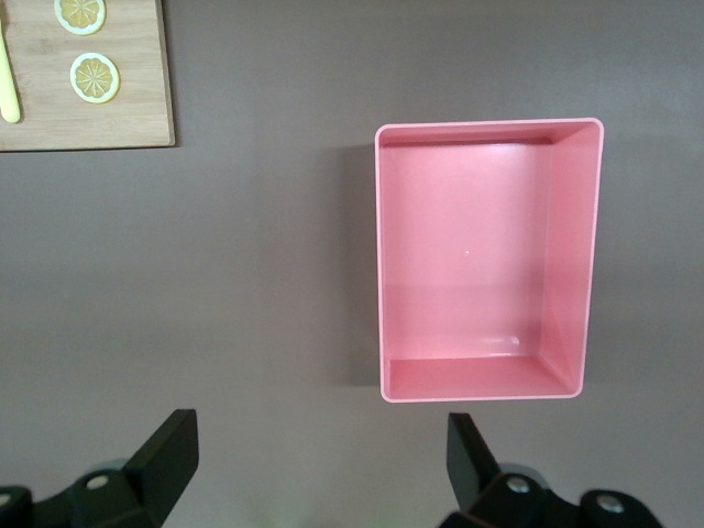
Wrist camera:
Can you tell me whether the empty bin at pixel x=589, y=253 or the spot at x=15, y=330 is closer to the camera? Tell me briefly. The empty bin at pixel x=589, y=253 is nearer.
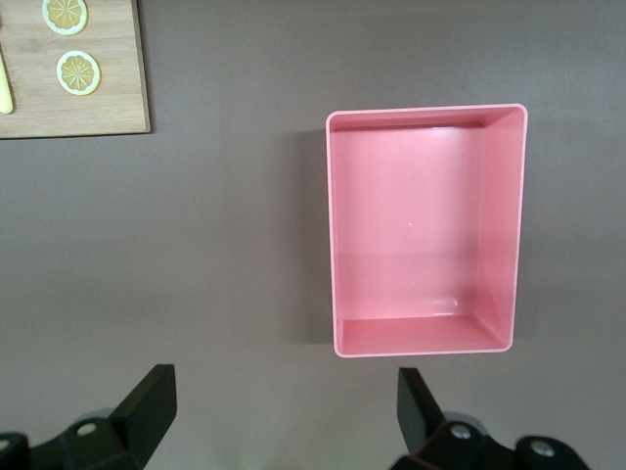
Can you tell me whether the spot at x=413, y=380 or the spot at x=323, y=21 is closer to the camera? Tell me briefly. The spot at x=413, y=380 is nearer.
